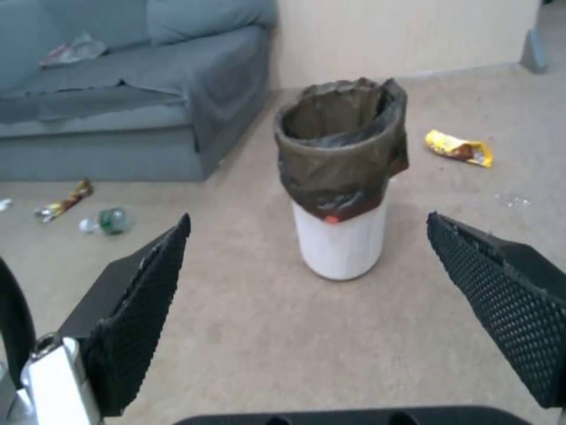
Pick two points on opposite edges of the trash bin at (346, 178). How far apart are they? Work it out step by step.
Physical size: about 20.8 cm
Endpoints: (281, 180), (389, 178)
Size in the image = sqrt((389 - 281)^2 + (180 - 178)^2) = 108 px
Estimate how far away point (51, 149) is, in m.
1.25
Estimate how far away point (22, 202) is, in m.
1.25
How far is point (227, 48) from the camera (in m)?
1.18
